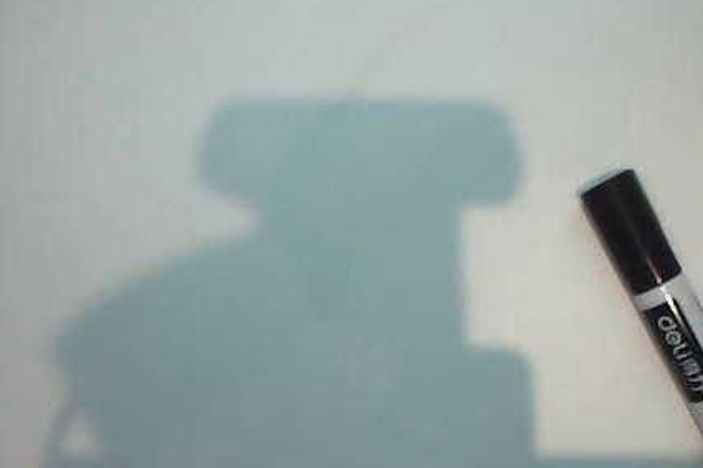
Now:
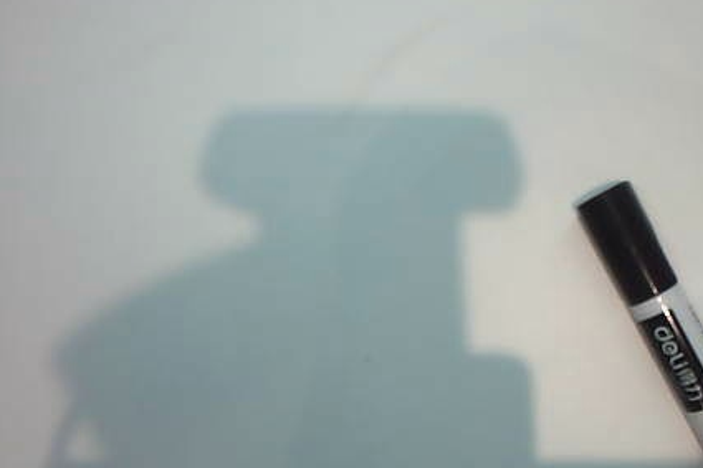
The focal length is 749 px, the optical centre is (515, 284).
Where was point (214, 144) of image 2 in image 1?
[210, 132]
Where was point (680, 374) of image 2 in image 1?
[683, 364]
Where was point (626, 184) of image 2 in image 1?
[629, 172]
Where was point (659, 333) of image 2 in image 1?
[662, 322]
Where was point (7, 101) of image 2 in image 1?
[0, 88]
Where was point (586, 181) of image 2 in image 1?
[589, 168]
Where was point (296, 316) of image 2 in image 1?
[295, 306]
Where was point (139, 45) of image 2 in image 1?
[134, 30]
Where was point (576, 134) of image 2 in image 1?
[578, 122]
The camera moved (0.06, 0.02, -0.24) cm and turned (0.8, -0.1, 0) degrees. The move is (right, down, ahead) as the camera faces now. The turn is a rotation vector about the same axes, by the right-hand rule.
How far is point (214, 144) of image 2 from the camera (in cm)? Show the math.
Match in image 1: (210, 132)
Lens distortion: small
Without the rotation = (210, 132) rotated by (-0.8, 0.1, 0) degrees = (212, 143)
Parallax in x = 212 - 214 = -2 px, too small to triangulate
Depth ≈ 21.2 cm
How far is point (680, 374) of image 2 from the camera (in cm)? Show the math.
Match in image 1: (683, 364)
Lens distortion: small
Without the rotation = (683, 364) rotated by (-0.8, 0.1, 0) degrees = (685, 375)
Parallax in x = 685 - 680 = 5 px, too small to triangulate
Depth ≈ 19.5 cm
